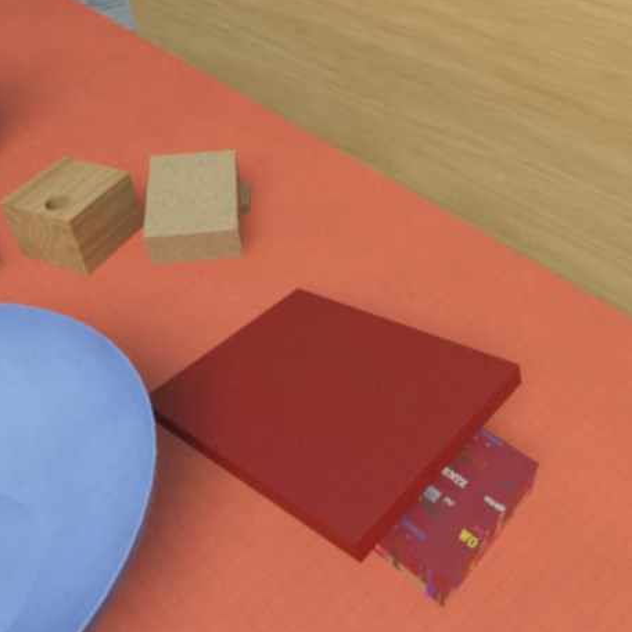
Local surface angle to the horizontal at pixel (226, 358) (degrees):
15
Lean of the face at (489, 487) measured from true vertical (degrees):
90
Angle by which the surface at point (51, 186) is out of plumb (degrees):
90
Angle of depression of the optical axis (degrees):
44
